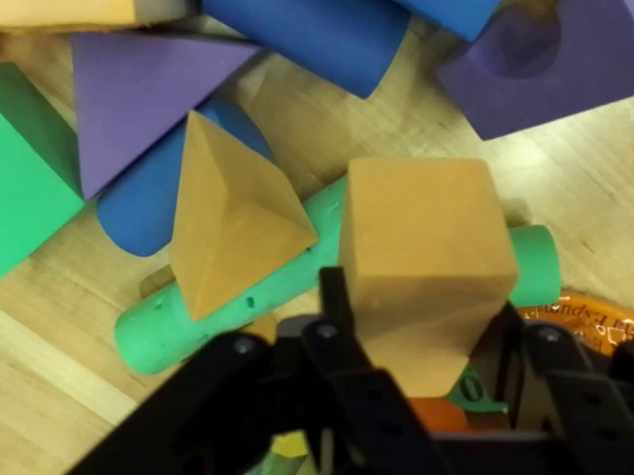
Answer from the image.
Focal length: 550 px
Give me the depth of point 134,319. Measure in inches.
I'd say 10.7 in.

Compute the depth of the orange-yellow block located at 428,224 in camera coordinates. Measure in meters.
Around 0.135 m.

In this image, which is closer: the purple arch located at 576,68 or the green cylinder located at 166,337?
That would be the purple arch.

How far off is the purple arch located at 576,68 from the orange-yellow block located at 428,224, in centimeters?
8.4 cm

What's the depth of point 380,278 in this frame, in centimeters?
12.8 cm, roughly.

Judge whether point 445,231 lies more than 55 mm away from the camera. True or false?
True

